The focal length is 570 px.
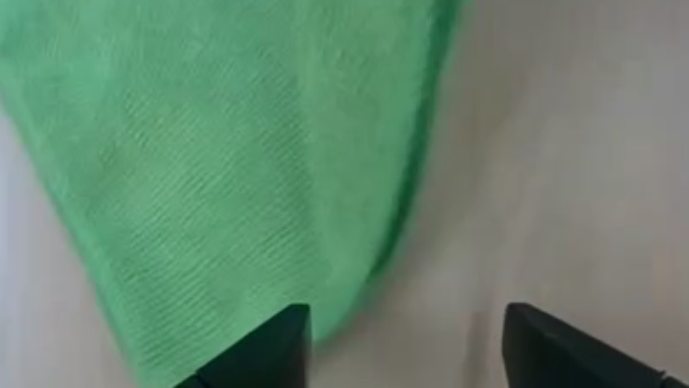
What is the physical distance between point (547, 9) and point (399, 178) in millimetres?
48

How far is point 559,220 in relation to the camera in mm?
114

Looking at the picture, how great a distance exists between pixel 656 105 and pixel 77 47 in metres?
0.150

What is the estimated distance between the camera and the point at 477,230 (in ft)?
0.391

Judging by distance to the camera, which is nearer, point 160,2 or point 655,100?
point 655,100

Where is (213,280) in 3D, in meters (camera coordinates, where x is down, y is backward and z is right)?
(0.022, -0.138, -0.032)

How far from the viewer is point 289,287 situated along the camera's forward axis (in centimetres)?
13.1

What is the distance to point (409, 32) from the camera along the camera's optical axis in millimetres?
130

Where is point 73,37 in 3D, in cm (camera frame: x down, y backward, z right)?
(-4.5, -16.6, -7.8)

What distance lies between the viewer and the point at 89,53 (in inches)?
6.42

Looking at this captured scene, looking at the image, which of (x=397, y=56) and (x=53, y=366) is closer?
(x=397, y=56)

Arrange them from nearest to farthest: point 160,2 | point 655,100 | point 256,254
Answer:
point 655,100, point 256,254, point 160,2

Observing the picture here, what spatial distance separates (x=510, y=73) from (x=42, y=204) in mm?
133

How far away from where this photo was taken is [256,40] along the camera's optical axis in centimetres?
14.5

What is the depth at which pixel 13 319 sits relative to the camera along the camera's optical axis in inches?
6.30

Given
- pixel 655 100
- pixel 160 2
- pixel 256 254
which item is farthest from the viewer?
pixel 160 2

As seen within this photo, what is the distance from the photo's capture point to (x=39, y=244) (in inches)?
6.38

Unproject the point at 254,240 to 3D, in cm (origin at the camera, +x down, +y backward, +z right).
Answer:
(1.1, -13.6, -2.1)

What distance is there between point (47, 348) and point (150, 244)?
0.149 feet

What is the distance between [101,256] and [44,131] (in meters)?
0.043

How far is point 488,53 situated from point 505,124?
0.056 ft

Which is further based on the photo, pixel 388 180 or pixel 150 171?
pixel 150 171

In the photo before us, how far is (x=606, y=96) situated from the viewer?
116 mm
